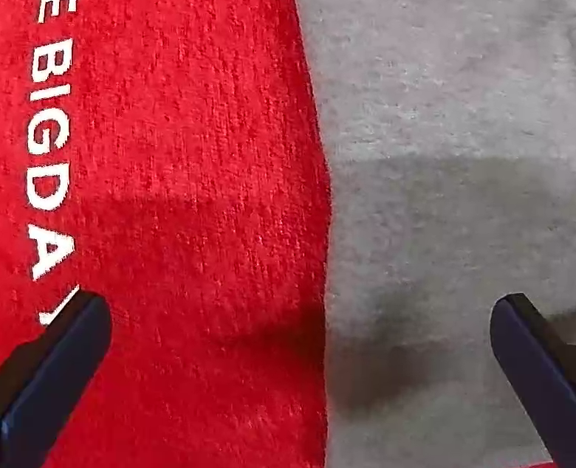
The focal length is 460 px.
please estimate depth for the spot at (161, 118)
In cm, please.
26

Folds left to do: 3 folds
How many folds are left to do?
There are 3 folds left to do.

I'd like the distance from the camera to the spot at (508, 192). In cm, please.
18

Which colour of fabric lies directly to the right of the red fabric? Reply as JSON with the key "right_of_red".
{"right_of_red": "grey"}

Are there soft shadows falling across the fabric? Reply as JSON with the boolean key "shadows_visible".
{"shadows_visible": true}

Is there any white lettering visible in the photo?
Yes, there is.

